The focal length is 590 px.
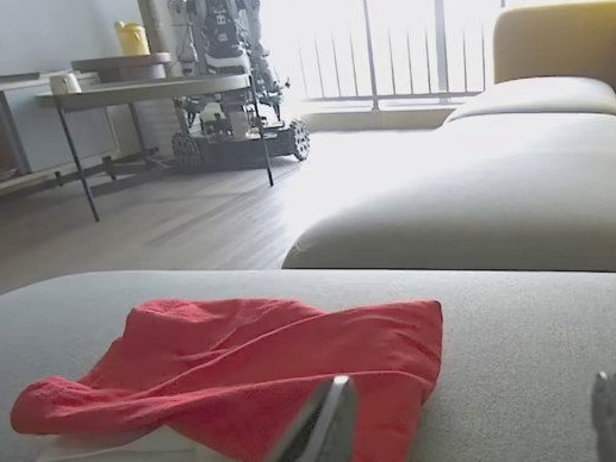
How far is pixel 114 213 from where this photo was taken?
8.846ft

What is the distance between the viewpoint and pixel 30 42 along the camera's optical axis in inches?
131.02

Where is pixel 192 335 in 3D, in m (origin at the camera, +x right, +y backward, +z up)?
(-0.071, -0.393, -0.066)

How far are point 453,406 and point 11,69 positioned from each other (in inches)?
130.73

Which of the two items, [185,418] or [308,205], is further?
[308,205]

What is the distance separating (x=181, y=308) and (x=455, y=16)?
3.971 m

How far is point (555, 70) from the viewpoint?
2714mm

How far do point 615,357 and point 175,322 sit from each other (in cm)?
28.0

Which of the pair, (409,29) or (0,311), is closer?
(0,311)

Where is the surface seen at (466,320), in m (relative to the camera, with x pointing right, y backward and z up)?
(0.113, -0.417, -0.063)

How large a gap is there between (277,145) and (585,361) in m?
3.060

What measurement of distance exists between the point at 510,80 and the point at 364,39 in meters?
1.603

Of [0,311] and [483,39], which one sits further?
[483,39]

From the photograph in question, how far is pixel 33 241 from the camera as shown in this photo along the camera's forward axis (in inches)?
96.04

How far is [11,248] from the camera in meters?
2.382

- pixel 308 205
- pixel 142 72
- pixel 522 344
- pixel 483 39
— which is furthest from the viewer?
pixel 483 39

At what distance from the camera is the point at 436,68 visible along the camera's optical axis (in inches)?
162.16

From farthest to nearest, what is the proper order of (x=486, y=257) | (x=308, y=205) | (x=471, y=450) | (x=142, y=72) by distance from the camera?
(x=142, y=72) > (x=308, y=205) > (x=486, y=257) > (x=471, y=450)

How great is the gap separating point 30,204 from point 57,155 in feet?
0.956

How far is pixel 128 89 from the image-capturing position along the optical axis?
8.447ft

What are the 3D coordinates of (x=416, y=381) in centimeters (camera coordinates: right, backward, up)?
(5.3, -29.1, -7.5)

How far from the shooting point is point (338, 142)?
12.557ft

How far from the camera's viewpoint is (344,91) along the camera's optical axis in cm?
442.3
